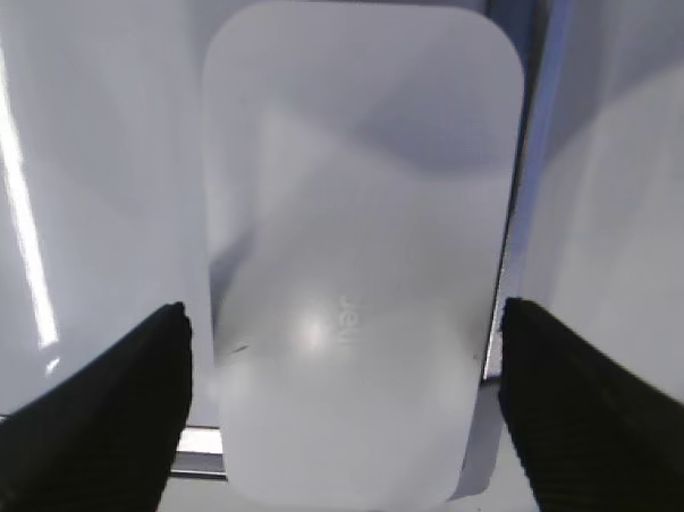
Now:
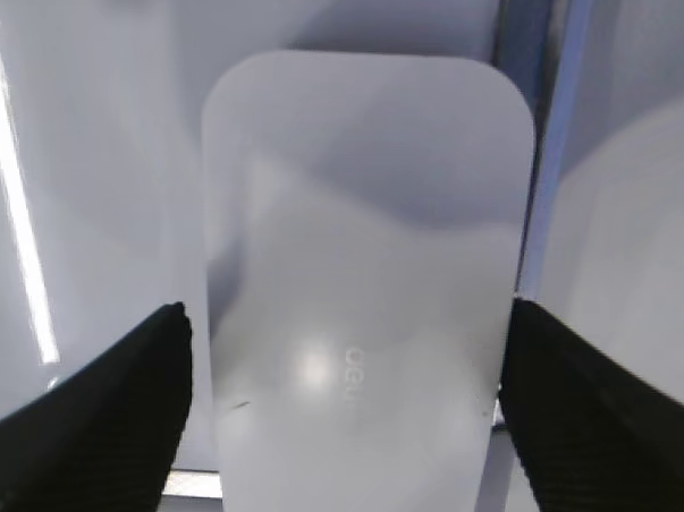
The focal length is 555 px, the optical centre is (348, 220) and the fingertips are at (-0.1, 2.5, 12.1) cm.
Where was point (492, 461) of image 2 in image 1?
[481, 415]
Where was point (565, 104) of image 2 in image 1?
[556, 61]
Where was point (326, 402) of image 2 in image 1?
[322, 355]
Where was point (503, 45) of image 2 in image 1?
[495, 0]
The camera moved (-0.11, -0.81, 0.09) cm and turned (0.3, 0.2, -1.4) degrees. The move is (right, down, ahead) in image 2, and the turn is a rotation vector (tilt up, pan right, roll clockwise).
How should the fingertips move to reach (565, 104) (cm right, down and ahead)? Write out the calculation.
In image 1: (556, 61)
Lens distortion: small
Corrected for the turn = (556, 61) rotated by (-0.3, -0.2, 1.4) degrees = (557, 69)
Disparity in y = 69 - 104 = -35 px
Pixels from centre = 69 - 220 = -151 px
Depth = (focal length · move down - pixels from centre · move ahead) / disparity = (555 · (-0.81) - (-151) · 0.09) / (-35) = (-449.55 - (-13.59)) / (-35) = -435.96 / (-35) = 12.5 cm
Right of the camera = (x - centre x) · depth / focal length = (565 - 348) · 12.5 / 555 = 4.9 cm
Down from the camera = (y - centre y) · depth / focal length = (104 - 220) · 12.5 / 555 = -2.6 cm
Offset = (right, down, depth) - fingertips = (4.9, -2.6, 12.5) - (-0.1, 2.5, 12.1) = (5.0, -5.1, 0.4) cm
Would the fingertips close on that exact spot? no
